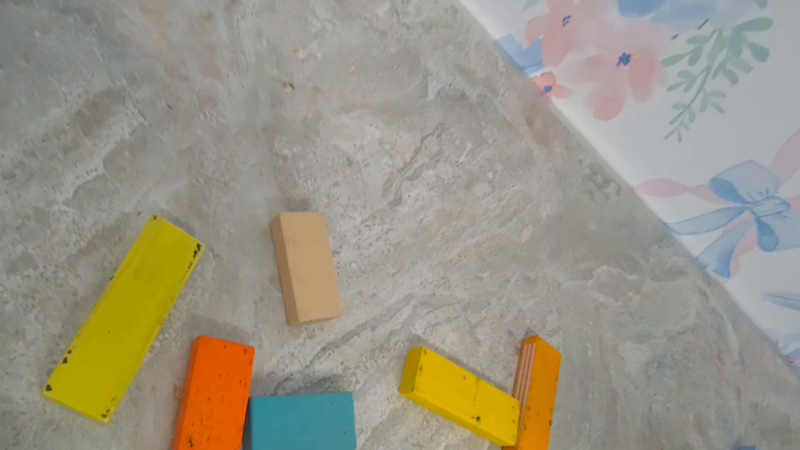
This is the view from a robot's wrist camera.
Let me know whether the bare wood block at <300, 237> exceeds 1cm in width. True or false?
true
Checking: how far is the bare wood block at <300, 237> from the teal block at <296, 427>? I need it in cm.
9.6cm
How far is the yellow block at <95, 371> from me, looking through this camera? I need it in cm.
20.0cm
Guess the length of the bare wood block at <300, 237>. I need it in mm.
59mm
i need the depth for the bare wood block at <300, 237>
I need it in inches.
10.5in
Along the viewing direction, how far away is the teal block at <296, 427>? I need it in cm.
24.0cm
